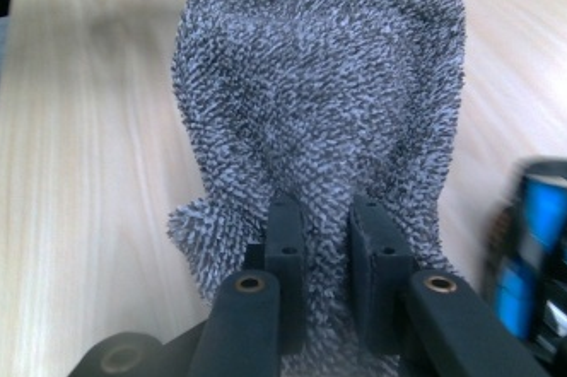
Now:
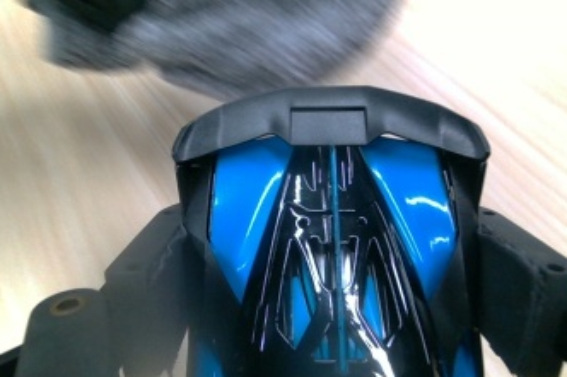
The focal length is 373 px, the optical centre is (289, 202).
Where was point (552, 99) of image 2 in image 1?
out of view
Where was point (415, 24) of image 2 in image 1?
out of view
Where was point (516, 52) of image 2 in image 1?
out of view
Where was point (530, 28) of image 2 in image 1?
out of view
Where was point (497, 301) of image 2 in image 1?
on the gripper
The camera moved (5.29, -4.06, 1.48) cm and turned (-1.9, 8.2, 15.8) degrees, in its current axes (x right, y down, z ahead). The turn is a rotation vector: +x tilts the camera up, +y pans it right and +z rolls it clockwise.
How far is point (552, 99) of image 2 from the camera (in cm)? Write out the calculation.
In image 1: out of view, so can't triangulate
Estimated depth ≈ 21.2 cm
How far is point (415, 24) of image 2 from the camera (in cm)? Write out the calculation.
In image 1: out of view, so can't triangulate
Estimated depth ≈ 25.0 cm
